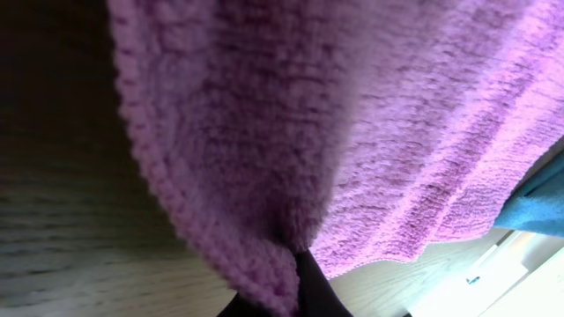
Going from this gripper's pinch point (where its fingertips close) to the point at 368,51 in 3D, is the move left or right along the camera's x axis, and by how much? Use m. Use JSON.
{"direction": "right", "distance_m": 0.023}

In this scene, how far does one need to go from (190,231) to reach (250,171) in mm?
21

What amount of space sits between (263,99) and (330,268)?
97 mm

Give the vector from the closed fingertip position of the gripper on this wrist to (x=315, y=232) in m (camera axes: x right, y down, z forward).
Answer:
(0.012, -0.007, 0.010)

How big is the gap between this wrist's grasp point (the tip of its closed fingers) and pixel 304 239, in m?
0.01

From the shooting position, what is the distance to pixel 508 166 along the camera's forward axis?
0.19m

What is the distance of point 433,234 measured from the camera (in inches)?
6.32

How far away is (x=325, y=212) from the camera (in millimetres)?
103

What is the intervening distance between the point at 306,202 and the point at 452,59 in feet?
0.22

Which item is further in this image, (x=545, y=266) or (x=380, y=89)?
(x=545, y=266)

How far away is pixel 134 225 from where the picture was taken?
0.203ft

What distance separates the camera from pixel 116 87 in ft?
0.15

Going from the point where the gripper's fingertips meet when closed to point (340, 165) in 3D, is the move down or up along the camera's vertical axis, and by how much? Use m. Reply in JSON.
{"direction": "up", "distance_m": 0.032}

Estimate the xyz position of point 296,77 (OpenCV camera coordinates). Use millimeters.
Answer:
(3, -19, 65)

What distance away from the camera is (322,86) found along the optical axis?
0.07 metres

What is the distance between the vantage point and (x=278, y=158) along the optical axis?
3.03 inches

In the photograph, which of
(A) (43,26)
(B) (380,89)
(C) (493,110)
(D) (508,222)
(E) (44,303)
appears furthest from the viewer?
(D) (508,222)

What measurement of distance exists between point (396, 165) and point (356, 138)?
0.101ft

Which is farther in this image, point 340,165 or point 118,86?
point 340,165

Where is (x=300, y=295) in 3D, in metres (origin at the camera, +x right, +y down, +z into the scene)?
(0.004, 0.031, 0.065)

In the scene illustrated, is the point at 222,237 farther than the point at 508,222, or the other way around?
the point at 508,222

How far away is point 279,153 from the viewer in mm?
76

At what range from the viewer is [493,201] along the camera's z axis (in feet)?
0.66

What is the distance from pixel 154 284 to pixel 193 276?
0.01 meters

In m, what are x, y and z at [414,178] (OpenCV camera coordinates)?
(0.058, 0.008, 0.126)

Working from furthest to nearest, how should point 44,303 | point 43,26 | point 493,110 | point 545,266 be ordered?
point 545,266
point 493,110
point 44,303
point 43,26

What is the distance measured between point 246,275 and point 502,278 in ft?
12.29
